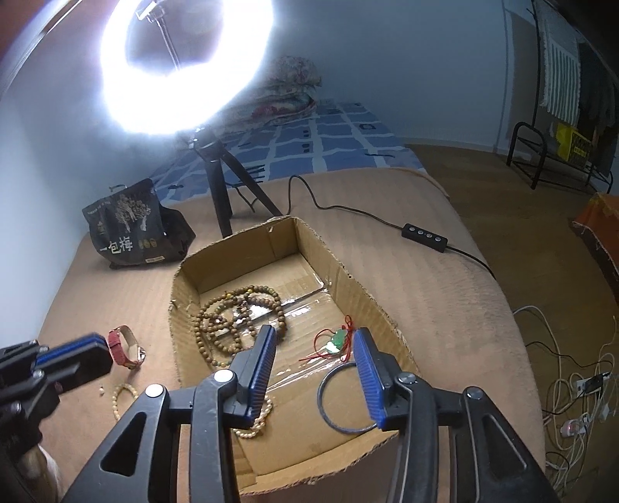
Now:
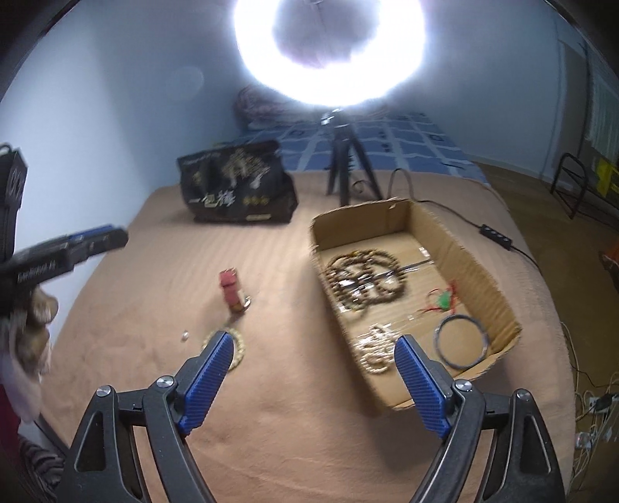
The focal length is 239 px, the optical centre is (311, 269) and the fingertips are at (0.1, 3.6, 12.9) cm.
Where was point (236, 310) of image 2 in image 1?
[130, 366]
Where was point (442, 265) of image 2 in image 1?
[336, 295]
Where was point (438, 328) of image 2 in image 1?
[322, 383]
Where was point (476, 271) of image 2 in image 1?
[369, 306]
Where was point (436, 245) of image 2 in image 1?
[326, 271]
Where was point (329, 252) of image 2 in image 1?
[208, 295]
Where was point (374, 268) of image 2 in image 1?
[250, 310]
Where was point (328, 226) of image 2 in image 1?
[200, 266]
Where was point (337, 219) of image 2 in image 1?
[207, 257]
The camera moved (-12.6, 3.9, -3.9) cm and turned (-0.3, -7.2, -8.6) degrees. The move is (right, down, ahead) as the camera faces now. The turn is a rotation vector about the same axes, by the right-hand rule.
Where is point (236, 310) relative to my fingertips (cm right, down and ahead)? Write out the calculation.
Same point in image 1: (130, 366)
Lens distortion: too large to triangulate
Estimated depth ≈ 29.7 cm
Right of the camera ≈ -9.8 cm
Down from the camera ≈ 5.4 cm
Offset = (right, down, depth) − fingertips = (-9.8, 5.4, 29.7) − (0.1, 3.6, 12.9) = (-9.9, 1.8, 16.8) cm
Between the fingers? no
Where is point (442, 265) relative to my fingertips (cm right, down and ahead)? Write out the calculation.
Same point in image 1: (336, 295)
Lens distortion: too large to triangulate
Estimated depth ≈ 29.4 cm
Right of the camera ≈ 18.1 cm
Down from the camera ≈ -0.5 cm
Offset = (right, down, depth) − fingertips = (18.1, -0.5, 29.4) − (0.1, 3.6, 12.9) = (18.0, -4.1, 16.5) cm
Between the fingers? no
